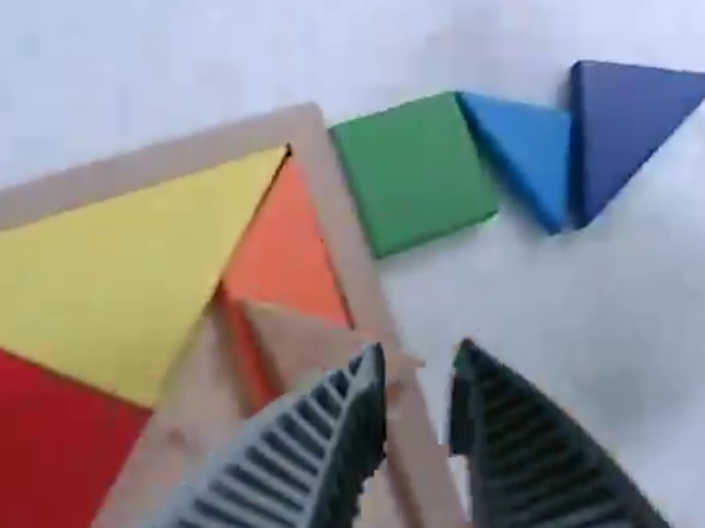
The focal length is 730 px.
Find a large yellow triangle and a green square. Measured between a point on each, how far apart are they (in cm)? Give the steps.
Large yellow triangle: at (106, 278), depth ≈ 16.1 cm
Green square: at (413, 172), depth ≈ 18.0 cm
Difference across the image ≈ 7.2 cm
Depth difference = 18.0 − 16.1 = 1.9 cm
Straight-line distance = √(difference across the image² + depth difference²) = √(7.2² + 1.9²) = 7.4 cm
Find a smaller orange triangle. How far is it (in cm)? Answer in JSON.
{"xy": [293, 257], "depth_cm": 17.3}
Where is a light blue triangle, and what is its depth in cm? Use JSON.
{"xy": [530, 150], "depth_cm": 18.9}
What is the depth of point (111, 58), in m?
0.18
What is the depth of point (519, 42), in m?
0.20
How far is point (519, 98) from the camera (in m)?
0.20
